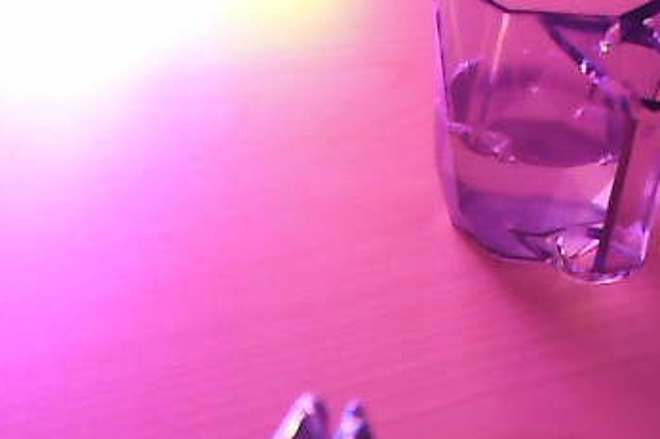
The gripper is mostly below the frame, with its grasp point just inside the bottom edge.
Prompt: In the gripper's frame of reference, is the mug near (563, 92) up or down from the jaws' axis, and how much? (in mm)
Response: Down: 38 mm.

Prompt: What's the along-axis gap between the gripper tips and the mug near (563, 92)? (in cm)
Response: ~14.8 cm.

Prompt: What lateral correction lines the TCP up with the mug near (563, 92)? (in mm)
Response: Right: 49 mm.

